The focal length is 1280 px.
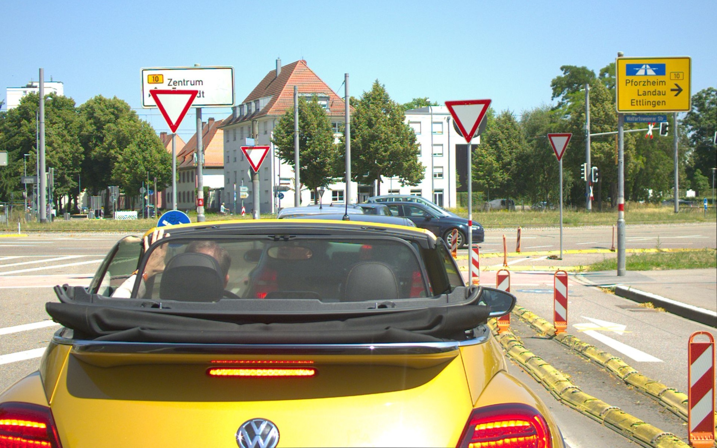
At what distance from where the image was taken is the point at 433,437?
3396 mm

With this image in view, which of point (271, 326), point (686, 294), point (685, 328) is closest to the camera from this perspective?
point (271, 326)

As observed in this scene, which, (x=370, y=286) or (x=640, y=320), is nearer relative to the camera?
(x=370, y=286)

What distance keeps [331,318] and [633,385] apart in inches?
265

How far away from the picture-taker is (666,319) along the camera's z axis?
17.1m

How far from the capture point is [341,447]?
322 centimetres

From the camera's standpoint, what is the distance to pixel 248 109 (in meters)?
25.6

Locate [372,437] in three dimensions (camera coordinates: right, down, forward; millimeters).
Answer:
(42, 571, 3368)

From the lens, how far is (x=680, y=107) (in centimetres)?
2559

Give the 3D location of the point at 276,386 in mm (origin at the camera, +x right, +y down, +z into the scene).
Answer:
(-216, 450, 3457)

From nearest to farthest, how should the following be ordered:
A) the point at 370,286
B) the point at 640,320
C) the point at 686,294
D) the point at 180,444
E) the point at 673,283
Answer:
the point at 180,444
the point at 370,286
the point at 640,320
the point at 686,294
the point at 673,283

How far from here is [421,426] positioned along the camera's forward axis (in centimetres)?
340

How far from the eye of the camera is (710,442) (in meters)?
7.43

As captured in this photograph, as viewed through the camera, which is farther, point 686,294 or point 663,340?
point 686,294

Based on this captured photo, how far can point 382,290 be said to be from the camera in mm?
4606

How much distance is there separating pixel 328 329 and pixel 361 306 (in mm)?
844

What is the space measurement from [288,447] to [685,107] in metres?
23.4

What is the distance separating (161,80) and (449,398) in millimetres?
22465

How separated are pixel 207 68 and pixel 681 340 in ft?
44.2

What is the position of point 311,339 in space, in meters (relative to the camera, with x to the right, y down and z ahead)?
(-0.13, 0.34, 3.69)

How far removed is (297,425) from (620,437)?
547cm

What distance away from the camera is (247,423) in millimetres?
3379

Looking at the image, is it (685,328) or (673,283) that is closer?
(685,328)
